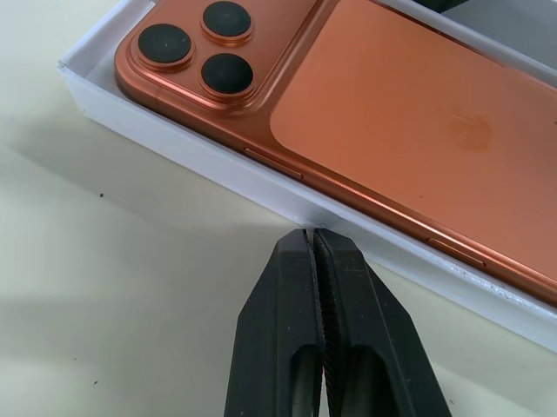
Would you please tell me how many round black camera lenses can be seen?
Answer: There are three round black lenses.
the depth at the shallow white tray at (261, 186) in centimeters?
Answer: 9.3 centimetres
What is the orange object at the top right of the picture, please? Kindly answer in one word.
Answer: Phone
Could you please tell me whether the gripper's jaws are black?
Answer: Yes, they are.
The shallow white tray at (261, 186) to the spot at (142, 192), how far in centimeters?
Answer: 3.7 centimetres
